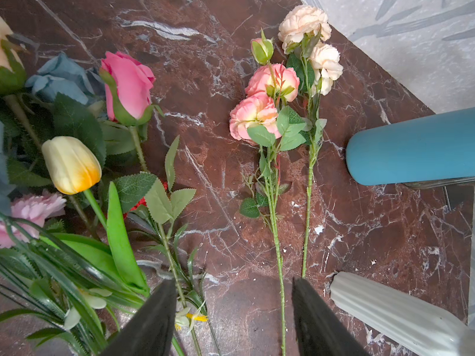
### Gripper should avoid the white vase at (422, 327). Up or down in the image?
Up

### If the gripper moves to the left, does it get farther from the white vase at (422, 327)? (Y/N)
Y

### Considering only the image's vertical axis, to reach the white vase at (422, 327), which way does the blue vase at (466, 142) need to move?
Down

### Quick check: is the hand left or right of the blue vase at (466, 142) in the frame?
Left

